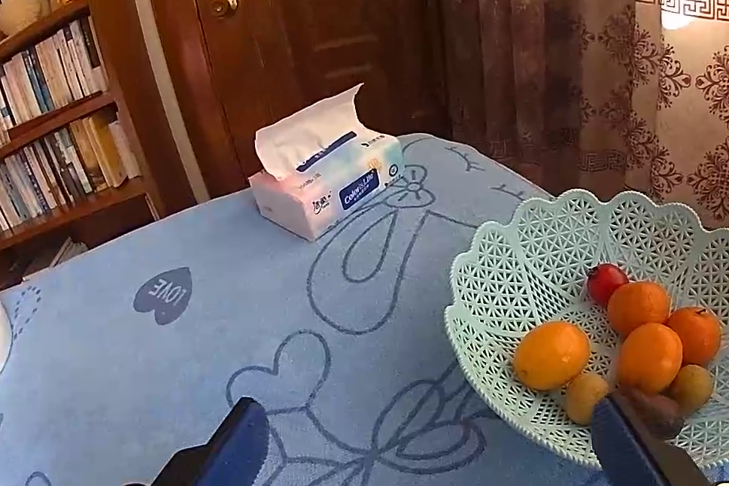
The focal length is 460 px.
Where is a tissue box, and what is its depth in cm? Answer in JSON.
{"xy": [323, 163], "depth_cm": 40.4}
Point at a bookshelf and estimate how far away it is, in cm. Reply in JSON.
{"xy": [118, 10], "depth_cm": 82.8}
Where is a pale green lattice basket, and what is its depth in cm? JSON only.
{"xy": [519, 275], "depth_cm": 30.7}
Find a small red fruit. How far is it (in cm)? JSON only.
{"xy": [607, 278], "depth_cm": 29.3}
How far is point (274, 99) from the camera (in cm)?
120.8
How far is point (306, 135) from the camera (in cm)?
40.8
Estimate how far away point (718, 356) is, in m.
0.250
